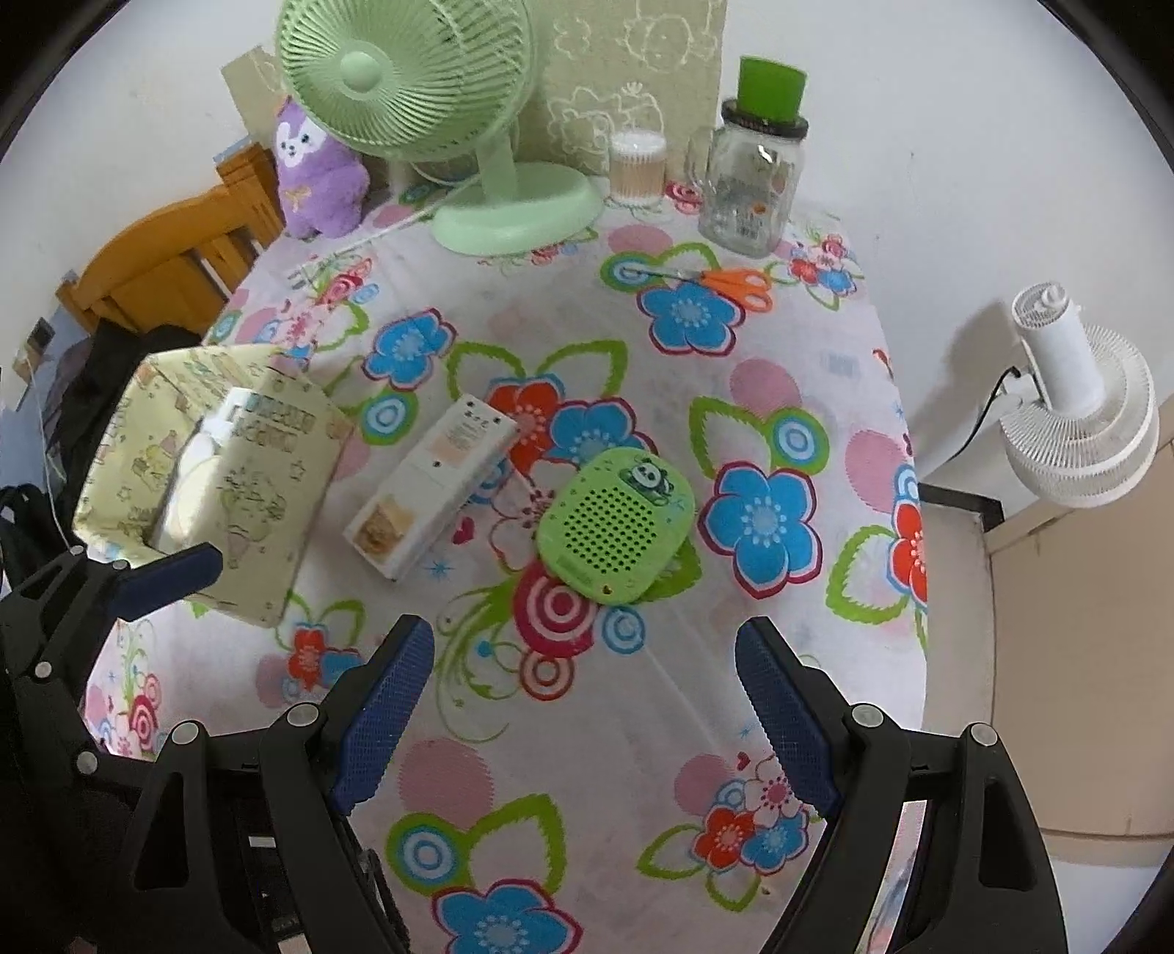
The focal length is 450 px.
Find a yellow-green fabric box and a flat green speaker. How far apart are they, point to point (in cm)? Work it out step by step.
Yellow-green fabric box: pixel (272, 500), depth ≈ 22.4 cm
Flat green speaker: pixel (617, 525), depth ≈ 25.5 cm
Offset in the image plane ≈ 20.5 cm
Depth offset = 25.5 - 22.4 = 3.1 cm
Distance = √(offset in the image plane² + depth offset²) = √(20.5² + 3.1²) = 20.7 cm
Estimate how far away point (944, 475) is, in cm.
91.6
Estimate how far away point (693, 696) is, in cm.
22.3
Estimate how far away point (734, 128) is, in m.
0.251
